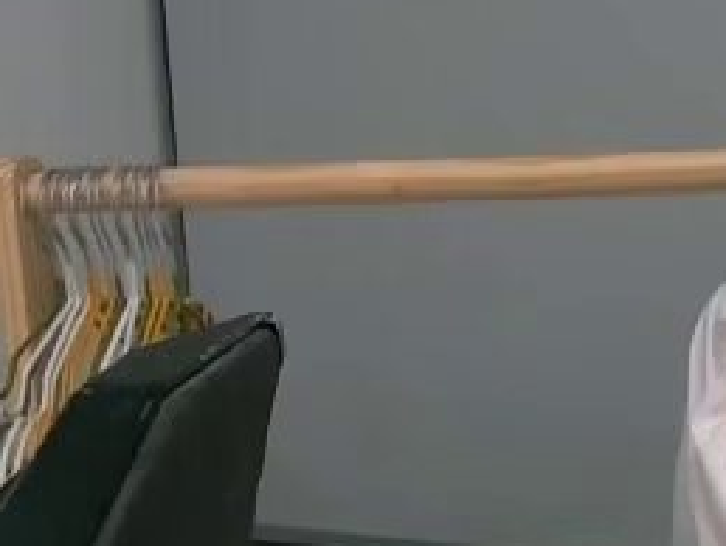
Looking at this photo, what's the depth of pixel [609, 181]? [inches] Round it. Pixel [609, 181] sits about 28 inches away.
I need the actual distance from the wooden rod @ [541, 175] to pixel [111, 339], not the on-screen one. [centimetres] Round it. About 29 centimetres, straight-line.
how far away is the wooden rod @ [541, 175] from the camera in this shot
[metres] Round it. 0.71 metres or so.
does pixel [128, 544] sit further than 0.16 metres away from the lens no
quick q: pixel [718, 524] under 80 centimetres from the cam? yes
